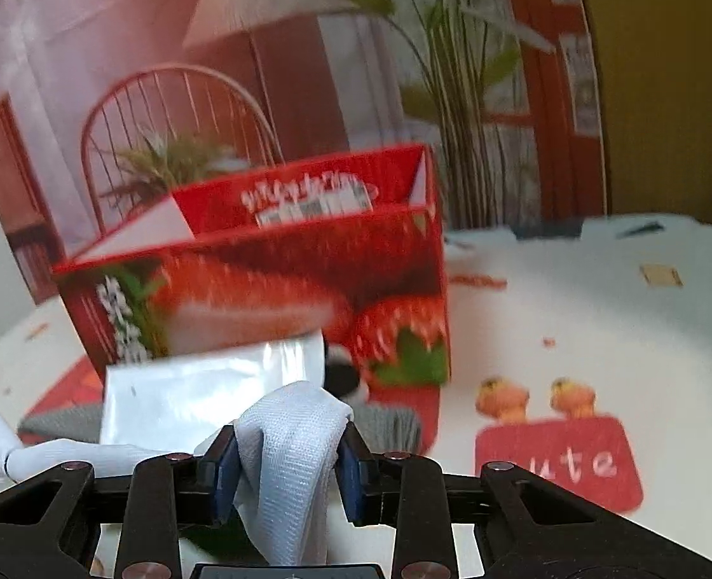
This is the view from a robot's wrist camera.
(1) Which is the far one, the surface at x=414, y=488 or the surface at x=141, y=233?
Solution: the surface at x=141, y=233
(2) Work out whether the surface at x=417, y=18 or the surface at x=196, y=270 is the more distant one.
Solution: the surface at x=417, y=18
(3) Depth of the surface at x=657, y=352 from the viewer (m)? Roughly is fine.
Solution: approximately 0.31 metres
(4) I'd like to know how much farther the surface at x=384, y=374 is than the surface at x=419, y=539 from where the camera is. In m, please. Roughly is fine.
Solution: approximately 0.27 metres
